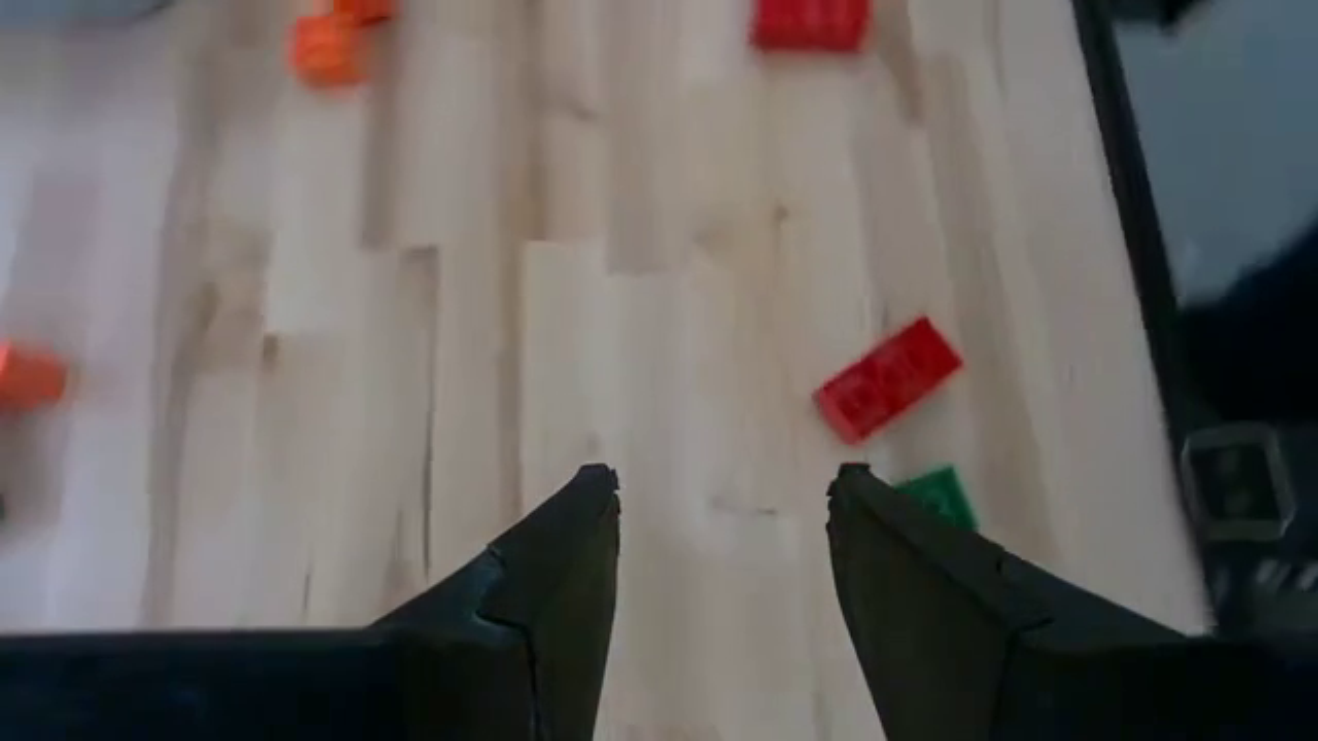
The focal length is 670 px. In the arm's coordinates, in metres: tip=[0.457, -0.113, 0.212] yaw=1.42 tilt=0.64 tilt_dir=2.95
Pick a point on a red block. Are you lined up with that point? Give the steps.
Red block: pixel (890, 379)
Where the gripper would land if lowered straight down: (675, 545)
Offset right in the image ≈ 0.099 m
Offset up in the image ≈ 0.074 m
Image right, in the arm's axes = (cos(yaw), sin(yaw)) = (cos(1.42), sin(1.42)) = (0.150, 0.989)
Image up, in the arm's axes = (-sin(yaw), cos(yaw)) = (-0.989, 0.150)
Move = offset right × image right + offset up × image up = 0.099 × (0.150, 0.989) + 0.074 × (-0.989, 0.150) = (-0.058, 0.109) m
New position = tip + move = (0.457, -0.113) + (-0.058, 0.109) = (0.399, -0.004) m
Length of the move = √((-0.058)² + 0.109²) = 0.123 m
Lined up (within 0.02 m)? 0.123 ≥ 0.02, so no
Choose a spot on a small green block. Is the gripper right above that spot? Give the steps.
Small green block: pixel (935, 490)
Where the gripper would land if lowered straight down: (675, 545)
Offset right in the image ≈ 0.116 m
Offset up in the image ≈ 0.023 m
Image right, in the arm's axes = (cos(yaw), sin(yaw)) = (cos(1.42), sin(1.42)) = (0.150, 0.989)
Image up, in the arm's axes = (-sin(yaw), cos(yaw)) = (-0.989, 0.150)
Move = offset right × image right + offset up × image up = 0.116 × (0.150, 0.989) + 0.023 × (-0.989, 0.150) = (-0.005, 0.118) m
New position = tip + move = (0.457, -0.113) + (-0.005, 0.118) = (0.452, 0.005) m
Length of the move = √((-0.005)² + 0.118²) = 0.118 m
Lined up (within 0.02 m)? 0.118 ≥ 0.02, so no
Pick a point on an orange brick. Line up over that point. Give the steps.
Orange brick: pixel (326, 40)
Where the gripper would land if lowered straight down: (675, 545)
Offset right in the image ≈ -0.187 m
Offset up in the image ≈ 0.259 m
Image right, in the arm's axes = (cos(yaw), sin(yaw)) = (cos(1.42), sin(1.42)) = (0.150, 0.989)
Image up, in the arm's axes = (-sin(yaw), cos(yaw)) = (-0.989, 0.150)
Move = offset right × image right + offset up × image up = -0.187 × (0.150, 0.989) + 0.259 × (-0.989, 0.150) = (-0.284, -0.146) m
New position = tip + move = (0.457, -0.113) + (-0.284, -0.146) = (0.173, -0.259) m
Length of the move = √((-0.284)² + (-0.146)²) = 0.319 m
Lined up before moving (within 0.02 m)? 0.319 ≥ 0.02, so no
